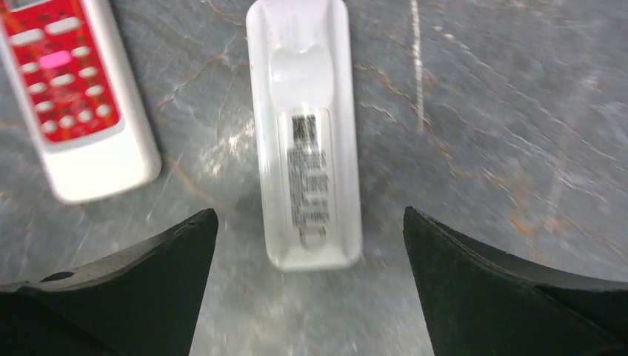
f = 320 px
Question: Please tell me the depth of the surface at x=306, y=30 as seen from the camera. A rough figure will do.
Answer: 15 cm

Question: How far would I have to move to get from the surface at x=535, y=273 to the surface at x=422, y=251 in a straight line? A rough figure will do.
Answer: 5 cm

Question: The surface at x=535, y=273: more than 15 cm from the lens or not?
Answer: no

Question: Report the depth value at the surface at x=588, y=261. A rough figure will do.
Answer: 18 cm

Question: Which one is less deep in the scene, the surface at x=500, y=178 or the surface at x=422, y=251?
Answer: the surface at x=422, y=251

